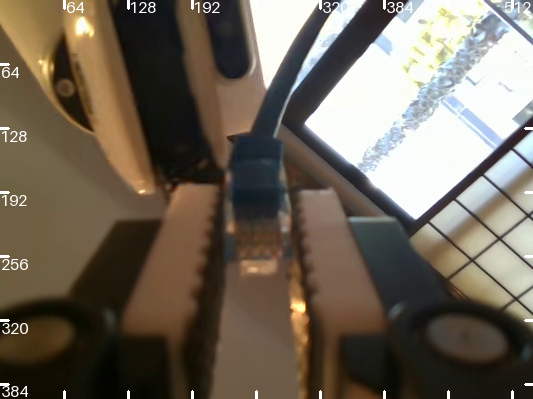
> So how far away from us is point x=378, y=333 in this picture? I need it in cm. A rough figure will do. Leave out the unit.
8
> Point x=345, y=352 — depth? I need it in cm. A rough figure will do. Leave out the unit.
7
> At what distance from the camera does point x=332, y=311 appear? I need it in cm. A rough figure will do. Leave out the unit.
8
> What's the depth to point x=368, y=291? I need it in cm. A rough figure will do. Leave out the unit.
8
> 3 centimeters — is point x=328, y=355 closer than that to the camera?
no
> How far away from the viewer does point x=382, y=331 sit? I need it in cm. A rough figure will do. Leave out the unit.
8
